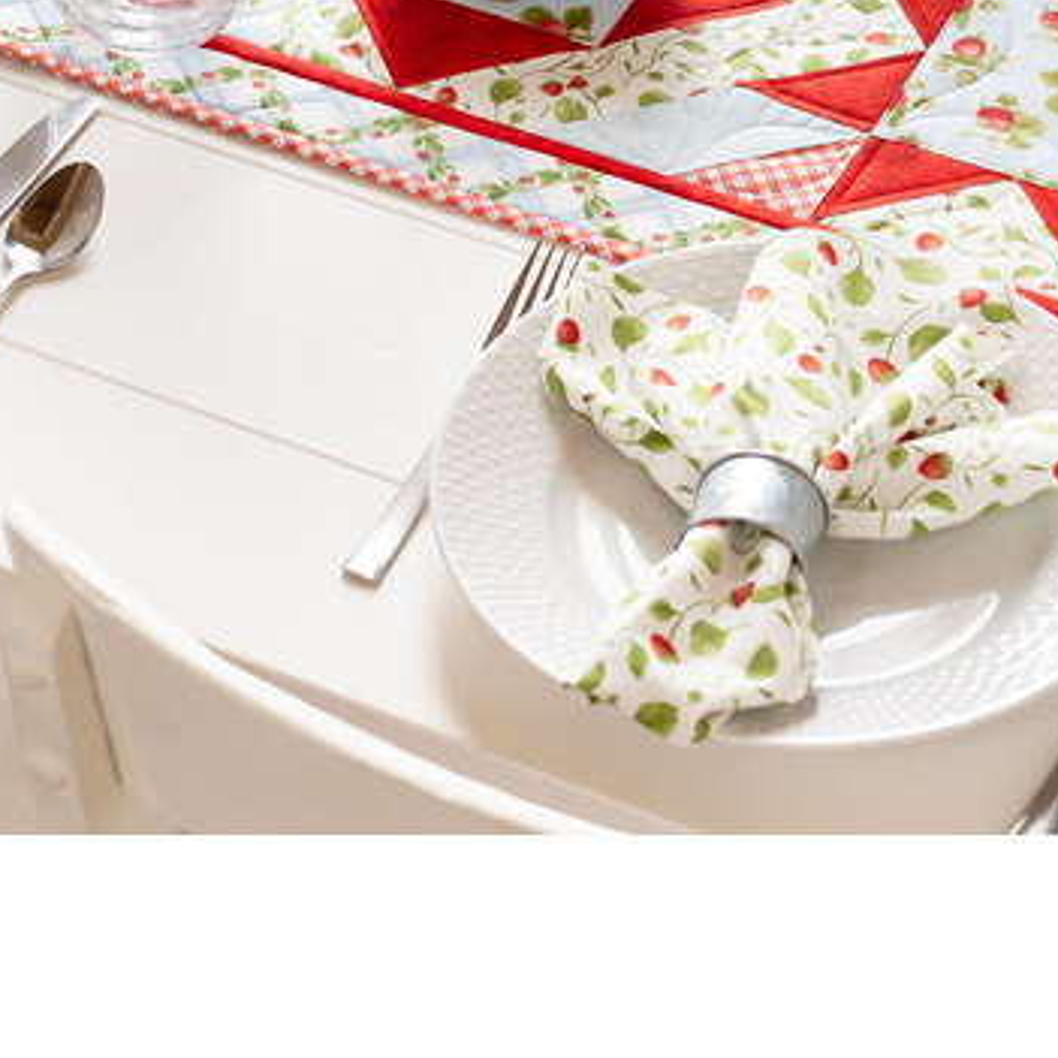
> Give me the range from the camera to the folded napkin at (821, 408).
1.67 m.
> So how far away from us is the point at (758, 637) in this picture?
1.59 m.
> Please report the distance between the lens and the quilted table runner.
1.88 m.
> How far is the dinner fork at (420, 471) from where the picture was taken?
1.70 m.
> Give me the depth of the white textured plate at (869, 592).
1.65 m.
> Any idea how far the white textured plate at (869, 592) is from the folded napkin at (821, 408)?
0.07 m.
